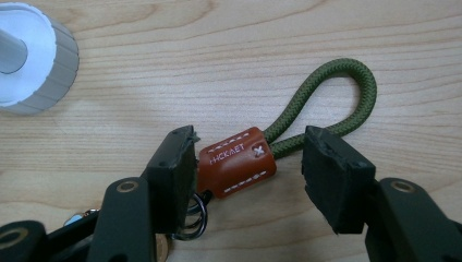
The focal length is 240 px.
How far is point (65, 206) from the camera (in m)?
0.13
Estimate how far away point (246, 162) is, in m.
0.11
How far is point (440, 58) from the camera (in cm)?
12.2
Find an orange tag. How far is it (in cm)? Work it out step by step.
Pixel: (236, 161)
Edge pixels: (197, 180), (269, 148)
Apparent span = √((269 − 197)² + (180 − 148)²) = 79 px
Actual span ≈ 3.7 cm
Depth = focal length × actual span ÷ apparent span = 240 × 3.7 ÷ 79 = 11.2 cm
